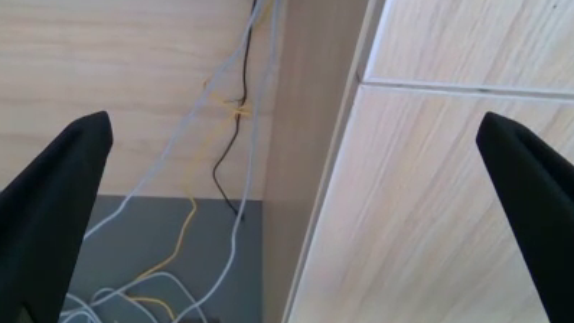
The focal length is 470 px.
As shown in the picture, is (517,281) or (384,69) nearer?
(384,69)

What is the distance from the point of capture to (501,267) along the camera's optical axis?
53.3 centimetres

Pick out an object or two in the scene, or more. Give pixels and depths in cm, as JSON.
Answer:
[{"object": "cabinet fronts", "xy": [524, 7], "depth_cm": 30.0}]

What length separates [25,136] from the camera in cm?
105.9

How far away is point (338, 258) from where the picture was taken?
20.42 inches

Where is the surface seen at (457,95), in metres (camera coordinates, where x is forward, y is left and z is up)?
(0.351, -0.120, 0.045)

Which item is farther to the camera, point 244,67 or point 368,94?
point 244,67

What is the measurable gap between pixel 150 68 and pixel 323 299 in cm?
56.5

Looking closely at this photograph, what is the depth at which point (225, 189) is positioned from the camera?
47.24 inches

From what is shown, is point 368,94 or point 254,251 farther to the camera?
point 254,251

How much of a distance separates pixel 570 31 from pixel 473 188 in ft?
0.52

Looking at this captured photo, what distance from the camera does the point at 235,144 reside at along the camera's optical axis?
3.548 ft

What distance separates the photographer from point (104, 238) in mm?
1128

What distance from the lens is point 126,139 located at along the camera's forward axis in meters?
1.07

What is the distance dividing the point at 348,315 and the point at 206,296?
0.52 meters

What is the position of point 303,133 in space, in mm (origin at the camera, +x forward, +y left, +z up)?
(552, -19, 29)

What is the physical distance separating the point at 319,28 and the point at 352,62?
0.16 metres

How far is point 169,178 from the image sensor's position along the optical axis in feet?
3.82
